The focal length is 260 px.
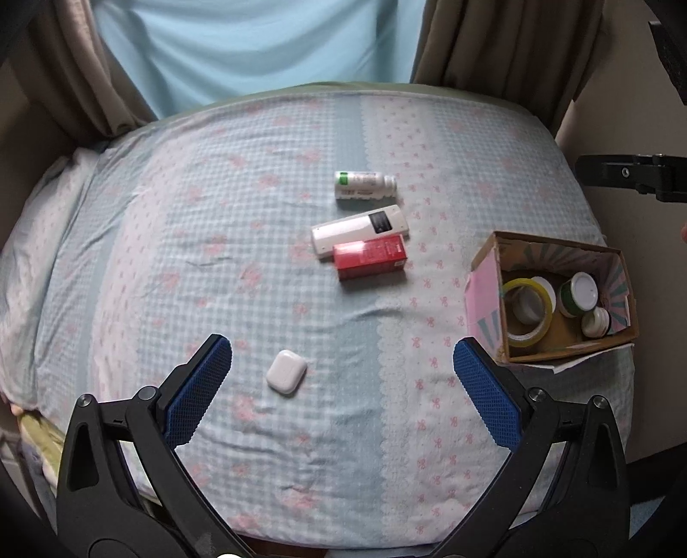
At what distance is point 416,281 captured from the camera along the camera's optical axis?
39.3cm

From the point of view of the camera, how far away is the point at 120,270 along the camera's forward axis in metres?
0.418

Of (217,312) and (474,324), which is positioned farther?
(217,312)

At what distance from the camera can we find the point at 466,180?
46.6 centimetres

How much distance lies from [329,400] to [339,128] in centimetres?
53.3

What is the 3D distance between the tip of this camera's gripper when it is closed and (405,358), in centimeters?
25.3

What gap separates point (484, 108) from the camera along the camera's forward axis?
1.858 ft

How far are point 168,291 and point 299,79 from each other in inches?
33.56

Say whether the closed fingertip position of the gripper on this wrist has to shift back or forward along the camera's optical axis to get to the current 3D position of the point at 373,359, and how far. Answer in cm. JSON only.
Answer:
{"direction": "forward", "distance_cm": 21.8}

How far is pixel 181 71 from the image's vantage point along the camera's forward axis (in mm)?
681

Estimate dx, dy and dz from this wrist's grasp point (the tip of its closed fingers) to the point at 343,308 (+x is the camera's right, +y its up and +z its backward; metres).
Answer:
(0.001, -0.030, -0.250)

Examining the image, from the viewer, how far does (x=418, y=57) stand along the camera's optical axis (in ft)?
1.978

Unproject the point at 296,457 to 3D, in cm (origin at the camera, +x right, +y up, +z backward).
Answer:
(-6.4, -26.3, -28.4)

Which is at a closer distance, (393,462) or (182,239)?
(393,462)

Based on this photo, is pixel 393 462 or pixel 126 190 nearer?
pixel 393 462

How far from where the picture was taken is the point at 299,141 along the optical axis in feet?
1.734

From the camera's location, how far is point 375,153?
1.651 feet

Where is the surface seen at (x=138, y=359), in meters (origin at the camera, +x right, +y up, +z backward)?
(-0.364, -0.170, -0.343)

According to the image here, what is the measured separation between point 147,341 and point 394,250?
1.466 feet

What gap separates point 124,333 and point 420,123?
30.46 inches

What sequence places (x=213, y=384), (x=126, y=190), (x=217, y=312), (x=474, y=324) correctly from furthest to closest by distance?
(x=126, y=190)
(x=217, y=312)
(x=474, y=324)
(x=213, y=384)

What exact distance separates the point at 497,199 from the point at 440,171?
12.5 cm

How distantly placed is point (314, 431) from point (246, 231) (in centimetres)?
33.8

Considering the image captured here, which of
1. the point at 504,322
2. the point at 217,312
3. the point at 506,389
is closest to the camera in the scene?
the point at 506,389

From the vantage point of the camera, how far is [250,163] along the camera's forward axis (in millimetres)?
511

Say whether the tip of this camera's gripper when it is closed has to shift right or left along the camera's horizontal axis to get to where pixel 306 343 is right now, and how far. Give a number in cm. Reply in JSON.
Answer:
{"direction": "left", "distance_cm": 5.2}

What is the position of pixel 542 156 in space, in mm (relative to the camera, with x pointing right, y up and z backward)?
(513, 275, -498)
